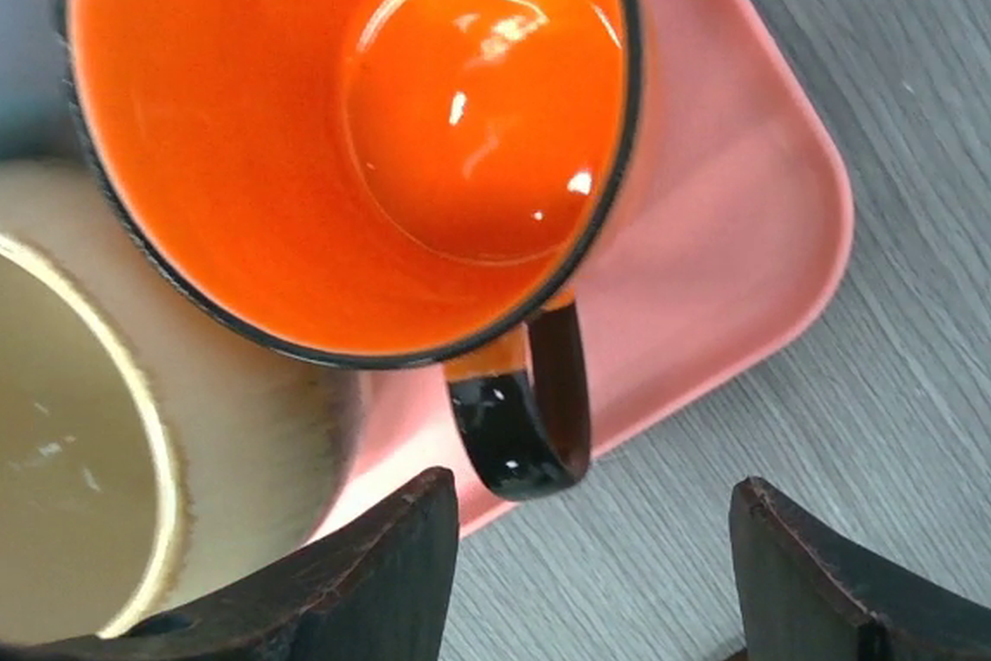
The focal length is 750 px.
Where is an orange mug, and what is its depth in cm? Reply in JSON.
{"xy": [358, 134], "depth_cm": 18.4}
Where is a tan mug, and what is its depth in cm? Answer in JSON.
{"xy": [78, 445], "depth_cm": 16.8}
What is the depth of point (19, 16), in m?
0.127
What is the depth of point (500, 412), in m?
0.129
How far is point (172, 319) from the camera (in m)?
0.125
